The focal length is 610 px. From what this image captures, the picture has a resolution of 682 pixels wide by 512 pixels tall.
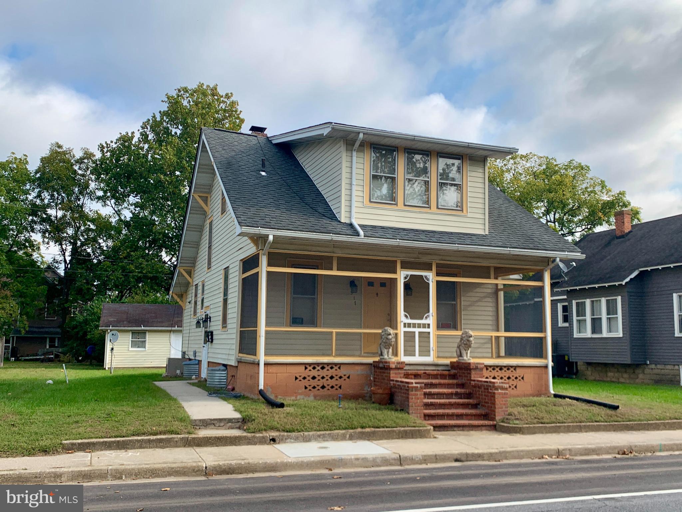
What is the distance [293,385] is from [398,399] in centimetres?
223

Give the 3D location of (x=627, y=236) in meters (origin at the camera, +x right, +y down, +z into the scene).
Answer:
(12.74, -0.88, 27.02)

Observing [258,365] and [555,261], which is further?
[555,261]

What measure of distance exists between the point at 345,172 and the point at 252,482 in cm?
827

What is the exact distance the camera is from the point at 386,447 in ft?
31.8

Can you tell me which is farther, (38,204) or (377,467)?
(38,204)

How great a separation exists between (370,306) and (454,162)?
4.29 m

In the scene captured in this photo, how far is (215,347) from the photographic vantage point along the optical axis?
17703mm

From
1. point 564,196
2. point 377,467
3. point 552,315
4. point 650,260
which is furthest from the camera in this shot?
point 564,196

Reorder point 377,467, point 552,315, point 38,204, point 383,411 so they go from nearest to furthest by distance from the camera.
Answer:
point 377,467, point 383,411, point 552,315, point 38,204

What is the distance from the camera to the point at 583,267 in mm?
27344

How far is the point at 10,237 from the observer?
135ft

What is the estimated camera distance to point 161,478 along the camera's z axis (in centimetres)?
778

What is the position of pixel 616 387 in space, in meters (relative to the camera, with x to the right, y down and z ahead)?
(9.31, 4.43, 20.50)

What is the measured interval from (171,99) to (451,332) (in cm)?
3139

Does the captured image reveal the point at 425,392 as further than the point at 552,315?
No

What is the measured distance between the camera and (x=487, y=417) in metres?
12.0

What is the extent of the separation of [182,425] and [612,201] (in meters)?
33.8

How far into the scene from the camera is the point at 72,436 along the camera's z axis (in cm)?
896

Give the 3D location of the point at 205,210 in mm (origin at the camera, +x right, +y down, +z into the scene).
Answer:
(-4422, -1492, 19781)

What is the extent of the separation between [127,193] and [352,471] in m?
37.3

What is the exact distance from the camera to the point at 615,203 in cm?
3709

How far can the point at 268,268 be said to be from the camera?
13.0 m
